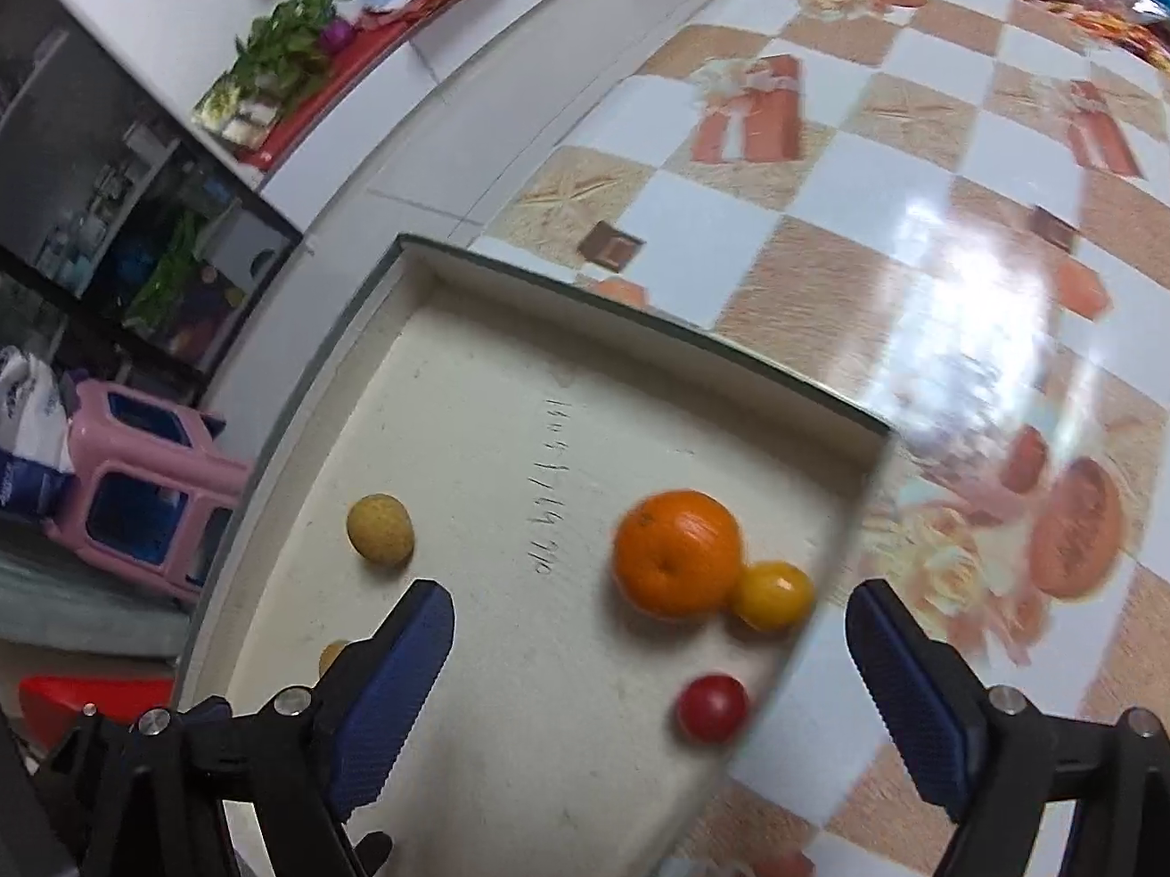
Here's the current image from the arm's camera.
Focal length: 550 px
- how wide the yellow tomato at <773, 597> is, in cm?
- I'd put it at 2.4 cm.
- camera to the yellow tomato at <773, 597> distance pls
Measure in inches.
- The depth is 5.9 in.
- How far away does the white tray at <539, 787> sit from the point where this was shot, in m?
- Roughly 0.160 m.
